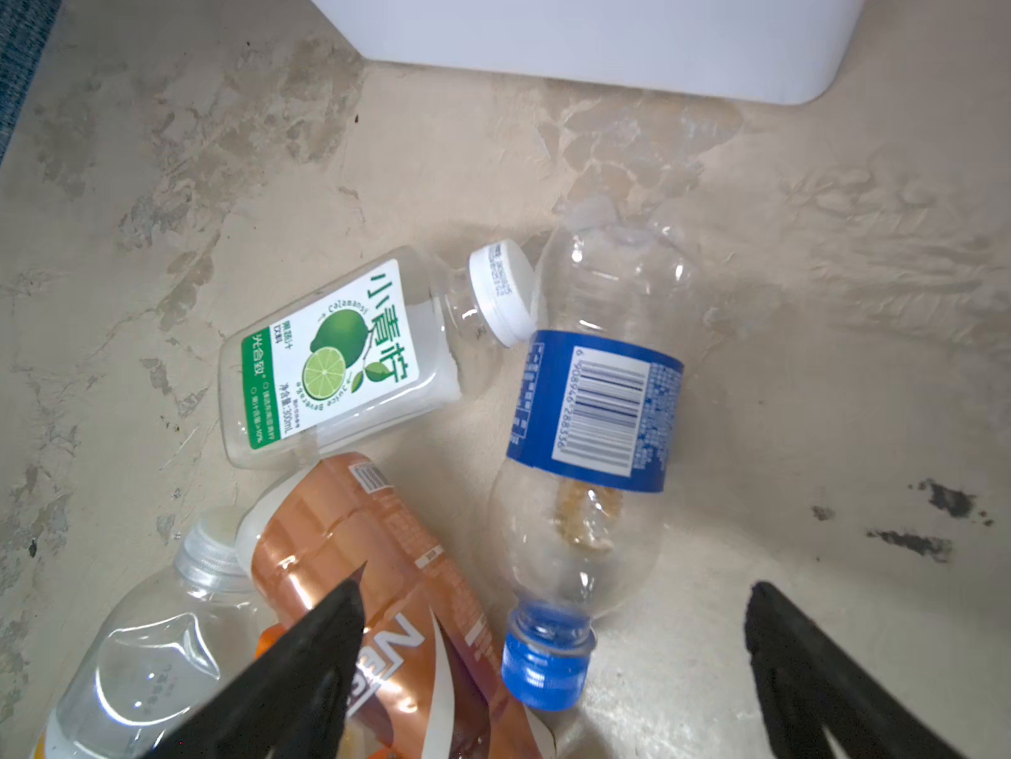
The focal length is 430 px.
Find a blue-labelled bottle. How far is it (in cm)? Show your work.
Location: (573, 525)
Endpoints: (510, 442), (664, 475)
Span in pixels = sqrt((664 - 510)^2 + (475 - 442)^2) = 157 px
Actual span: about 5.1 cm
Distance = focal length * actual span / span in pixels = 430 * 5.1 / 157 = 14.0 cm
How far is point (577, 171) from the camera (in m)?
0.21
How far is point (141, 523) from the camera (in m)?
0.27
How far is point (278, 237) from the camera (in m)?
0.27
